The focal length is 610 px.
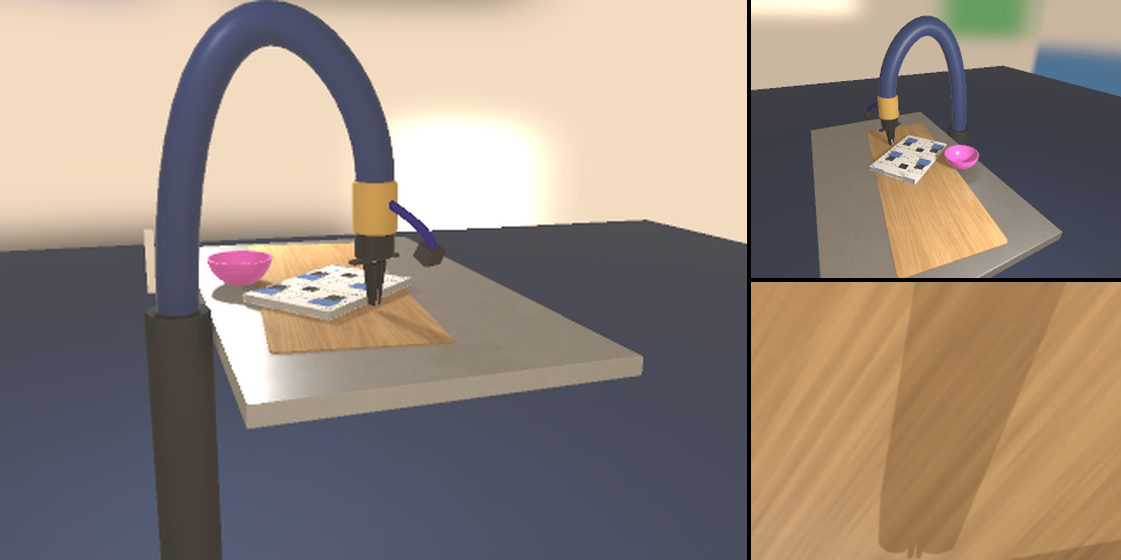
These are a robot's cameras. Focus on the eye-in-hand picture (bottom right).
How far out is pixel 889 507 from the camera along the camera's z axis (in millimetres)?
114

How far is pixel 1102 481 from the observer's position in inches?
4.52

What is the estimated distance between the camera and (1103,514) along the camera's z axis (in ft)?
0.391

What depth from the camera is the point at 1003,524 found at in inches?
4.65

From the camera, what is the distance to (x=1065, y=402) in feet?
0.345

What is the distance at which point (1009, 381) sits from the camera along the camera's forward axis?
0.102 m

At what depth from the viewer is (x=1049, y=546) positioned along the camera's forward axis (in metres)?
0.122

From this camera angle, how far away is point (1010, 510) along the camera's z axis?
0.116m

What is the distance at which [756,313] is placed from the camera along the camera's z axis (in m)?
0.091
